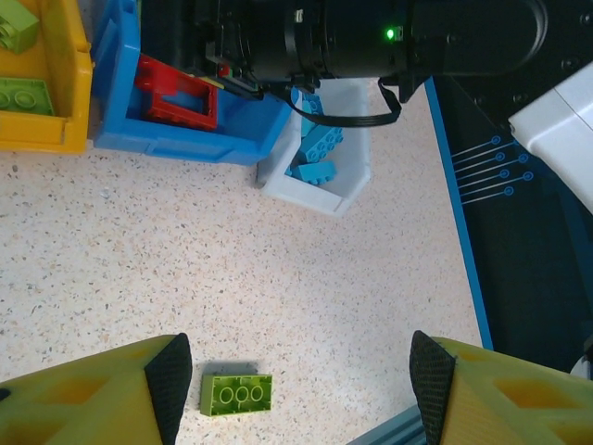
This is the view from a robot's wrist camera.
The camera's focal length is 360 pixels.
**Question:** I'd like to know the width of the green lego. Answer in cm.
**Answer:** 3.3 centimetres

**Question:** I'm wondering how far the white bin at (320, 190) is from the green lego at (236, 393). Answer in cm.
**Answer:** 22.7 centimetres

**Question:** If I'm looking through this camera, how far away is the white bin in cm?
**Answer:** 41.6 centimetres

